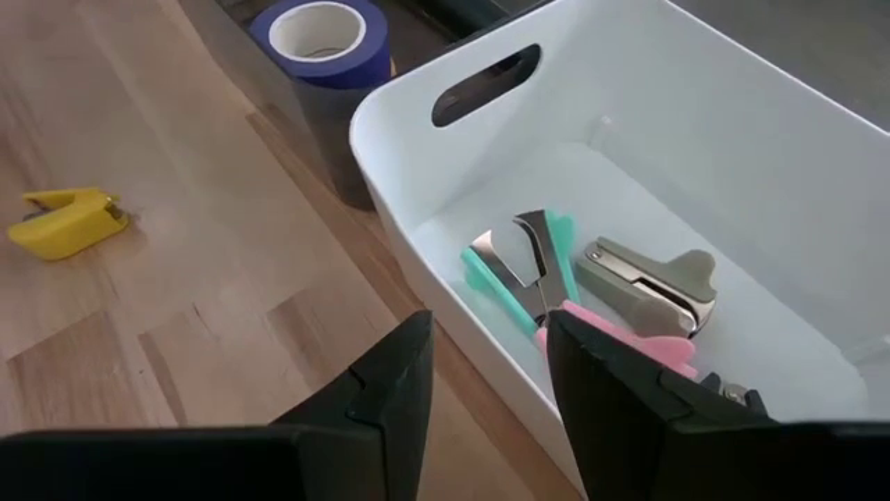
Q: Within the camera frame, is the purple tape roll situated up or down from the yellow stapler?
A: Up.
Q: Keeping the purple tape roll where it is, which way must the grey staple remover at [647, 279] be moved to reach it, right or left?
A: Left.
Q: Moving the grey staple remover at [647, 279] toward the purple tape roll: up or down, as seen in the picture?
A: Up.
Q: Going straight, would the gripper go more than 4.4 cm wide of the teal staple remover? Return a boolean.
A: False
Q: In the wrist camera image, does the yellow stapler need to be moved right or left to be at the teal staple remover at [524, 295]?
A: Right.
